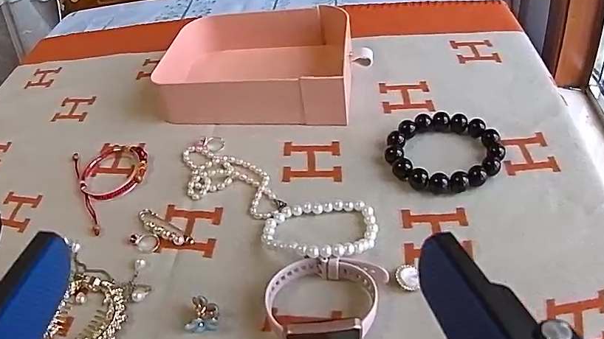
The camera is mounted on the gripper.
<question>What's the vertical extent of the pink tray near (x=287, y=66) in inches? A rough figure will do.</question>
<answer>2</answer>
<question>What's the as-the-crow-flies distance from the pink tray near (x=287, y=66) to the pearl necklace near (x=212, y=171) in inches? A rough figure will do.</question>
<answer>6</answer>
